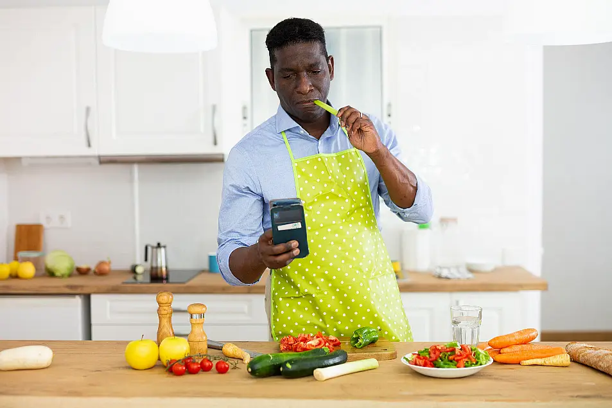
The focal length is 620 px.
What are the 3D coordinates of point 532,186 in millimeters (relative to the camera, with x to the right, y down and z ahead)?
(1241, -99, 3400)

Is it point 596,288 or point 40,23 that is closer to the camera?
point 40,23

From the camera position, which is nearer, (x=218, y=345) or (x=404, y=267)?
(x=218, y=345)

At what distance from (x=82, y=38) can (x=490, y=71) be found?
215cm

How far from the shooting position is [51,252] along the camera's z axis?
10.7 ft

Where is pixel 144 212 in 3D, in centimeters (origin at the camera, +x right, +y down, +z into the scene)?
(-92, 5, 352)

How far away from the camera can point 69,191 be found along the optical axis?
3.55 meters

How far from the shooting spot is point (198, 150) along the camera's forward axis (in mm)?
3127

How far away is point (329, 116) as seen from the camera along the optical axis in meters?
2.00

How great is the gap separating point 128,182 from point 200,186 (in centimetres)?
41

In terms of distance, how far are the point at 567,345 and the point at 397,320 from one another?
0.50 meters

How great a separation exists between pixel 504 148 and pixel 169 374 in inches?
97.8

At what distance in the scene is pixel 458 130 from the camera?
3393mm

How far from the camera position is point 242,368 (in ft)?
4.93

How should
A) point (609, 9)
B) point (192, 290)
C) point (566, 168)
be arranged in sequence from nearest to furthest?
point (609, 9) < point (192, 290) < point (566, 168)

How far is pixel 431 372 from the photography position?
138cm

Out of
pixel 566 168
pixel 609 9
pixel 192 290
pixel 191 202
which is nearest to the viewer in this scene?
pixel 609 9

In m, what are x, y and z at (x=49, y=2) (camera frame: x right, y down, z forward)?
(-1.30, -1.02, 3.14)

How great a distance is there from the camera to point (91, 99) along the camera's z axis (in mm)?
3164

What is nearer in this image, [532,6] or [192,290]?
[532,6]

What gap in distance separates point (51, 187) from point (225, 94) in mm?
1214

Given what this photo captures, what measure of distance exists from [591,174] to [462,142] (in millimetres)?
1862

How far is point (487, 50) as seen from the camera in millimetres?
3355
